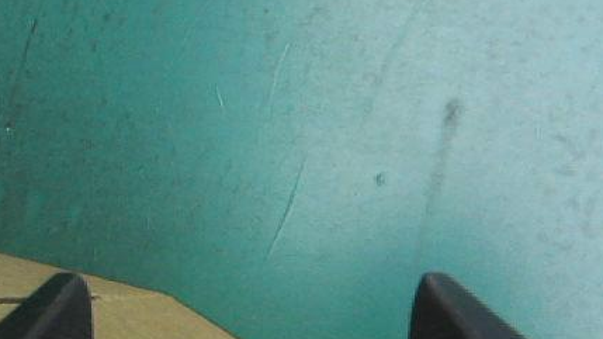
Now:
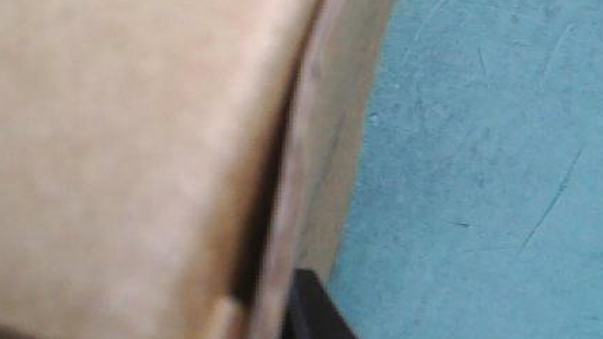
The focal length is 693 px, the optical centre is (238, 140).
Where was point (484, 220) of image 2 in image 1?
[233, 243]
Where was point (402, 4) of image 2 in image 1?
[150, 59]
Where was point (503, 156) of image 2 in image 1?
[243, 183]
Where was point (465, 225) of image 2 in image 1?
[219, 250]
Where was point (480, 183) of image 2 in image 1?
[227, 211]
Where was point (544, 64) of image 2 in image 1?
[268, 89]
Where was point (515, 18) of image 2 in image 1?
[241, 50]
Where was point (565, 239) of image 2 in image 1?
[296, 247]
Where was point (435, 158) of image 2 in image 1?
[190, 196]
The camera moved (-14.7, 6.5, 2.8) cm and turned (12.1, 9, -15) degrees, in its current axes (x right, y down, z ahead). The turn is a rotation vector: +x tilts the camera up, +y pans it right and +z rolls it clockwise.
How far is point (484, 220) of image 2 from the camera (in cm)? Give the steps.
Match in image 1: (233, 243)
Lens distortion: small
Without the rotation = (233, 243) rotated by (-12.1, -9, 15) degrees = (72, 381)
Parallax in x = 72 - 484 = -412 px
Pixels from centre = 72 - 238 = -166 px
Depth = (focal length · move right - pixels from centre · move ahead) / parallax = (693 · (-14.7) - (-166) · 2.8) / (-412) = (-10187.1 - (-464.8)) / (-412) = -9722.3 / (-412) = 23.6 cm
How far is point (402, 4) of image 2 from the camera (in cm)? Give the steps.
Match in image 1: (150, 59)
Lens distortion: small
Without the rotation = (150, 59) rotated by (-12.1, -9, 15) degrees = (44, 169)
Parallax in x = 44 - 402 = -358 px
Pixels from centre = 44 - 238 = -194 px
Depth = (focal length · move right - pixels from centre · move ahead) / parallax = (693 · (-14.7) - (-194) · 2.8) / (-358) = (-10187.1 - (-543.2)) / (-358) = -9643.9 / (-358) = 26.9 cm
